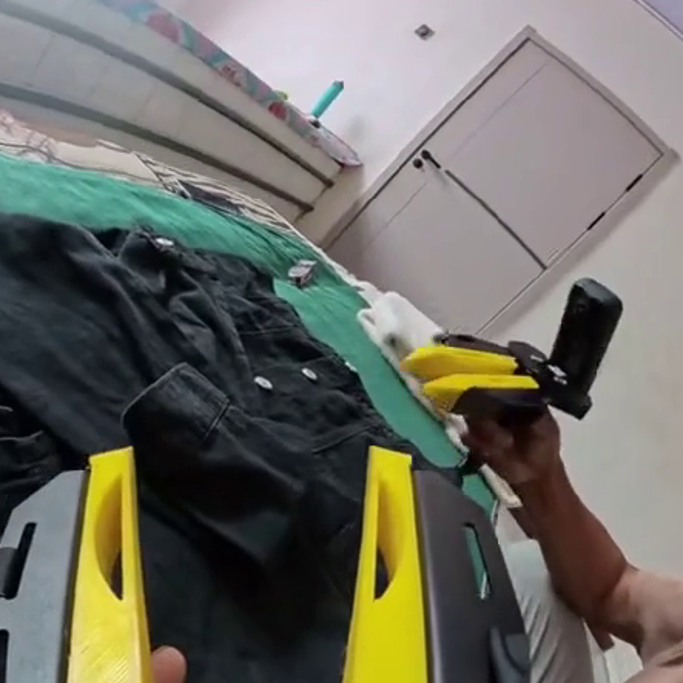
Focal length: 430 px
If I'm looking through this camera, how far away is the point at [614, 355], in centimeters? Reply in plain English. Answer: Looking through the camera, the point at [614, 355] is about 224.8 cm away.
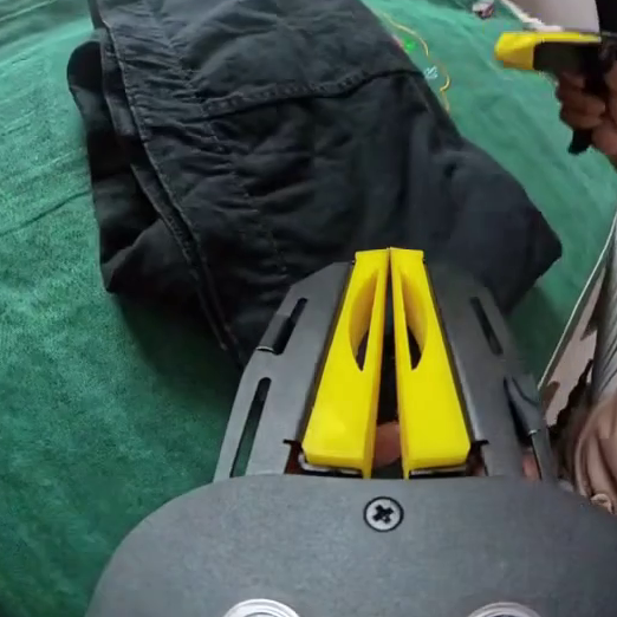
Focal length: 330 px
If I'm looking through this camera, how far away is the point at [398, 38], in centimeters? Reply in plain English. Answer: Looking through the camera, the point at [398, 38] is about 35.3 cm away.
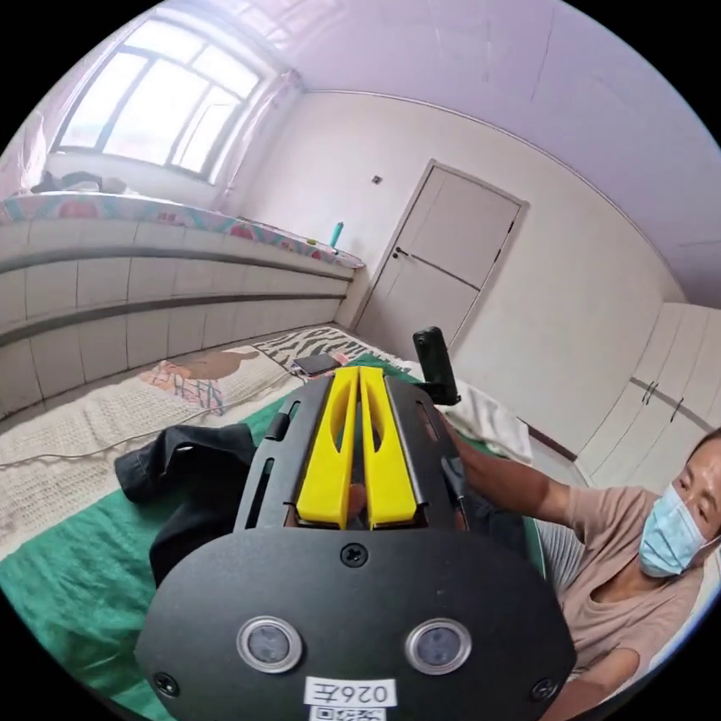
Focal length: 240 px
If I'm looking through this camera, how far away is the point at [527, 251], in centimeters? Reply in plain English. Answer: Looking through the camera, the point at [527, 251] is about 188.4 cm away.
